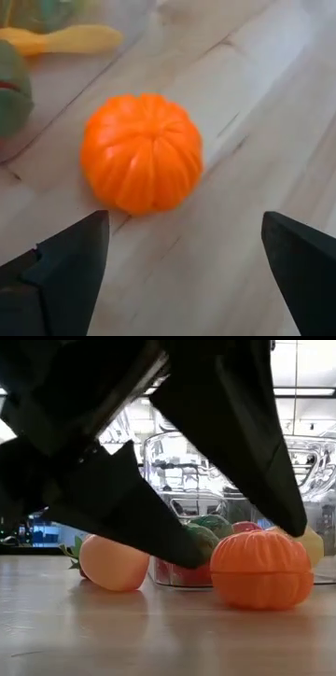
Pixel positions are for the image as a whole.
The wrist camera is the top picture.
[INFO] jaw tips to the orange fruit at pixel 141,151 forward along the approach axis: 1.1 centimetres.
[INFO] sideways and up-down gripper shift to the orange fruit at pixel 141,151: Left: 1.7 centimetres, up: 2.4 centimetres.
